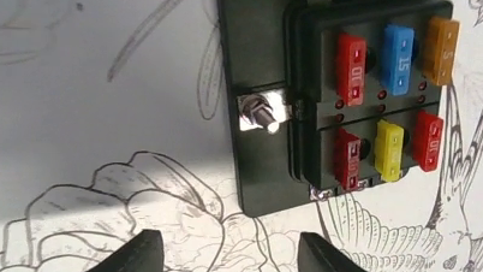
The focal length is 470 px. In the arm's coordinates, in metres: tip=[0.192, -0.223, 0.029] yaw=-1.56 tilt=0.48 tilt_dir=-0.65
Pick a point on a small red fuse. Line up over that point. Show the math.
Small red fuse: pixel (346, 145)
Spot straight below the gripper: (194, 201)
Offset right in the image: about 0.041 m
Offset up in the image: about 0.029 m
Image right, in the arm's axes = (cos(yaw), sin(yaw)) = (cos(-1.56), sin(-1.56)) = (0.011, -1.000)
Image up, in the arm's axes = (-sin(yaw), cos(yaw)) = (1.000, 0.011)
Move = offset right * image right + offset up * image up = 0.041 * (0.011, -1.000) + 0.029 * (1.000, 0.011) = (0.029, -0.041) m
Target = tip + move = (0.192, -0.223) + (0.029, -0.041) = (0.221, -0.264) m
Distance to move = sqrt(0.029^2 + (-0.041)^2) = 0.050 m
Lined up already (within 0.02 m)? 0.050 >= 0.02, so no
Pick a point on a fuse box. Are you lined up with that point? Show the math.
Fuse box: pixel (341, 40)
Spot straight below the gripper: (194, 201)
Offset right in the image: about 0.039 m
Offset up in the image: about 0.059 m
Image right, in the arm's axes = (cos(yaw), sin(yaw)) = (cos(-1.56), sin(-1.56)) = (0.011, -1.000)
Image up, in the arm's axes = (-sin(yaw), cos(yaw)) = (1.000, 0.011)
Move = offset right * image right + offset up * image up = 0.039 * (0.011, -1.000) + 0.059 * (1.000, 0.011) = (0.059, -0.038) m
Target = tip + move = (0.192, -0.223) + (0.059, -0.038) = (0.251, -0.261) m
Distance to move = sqrt(0.059^2 + (-0.038)^2) = 0.070 m
Lined up (within 0.02 m)? 0.070 >= 0.02, so no
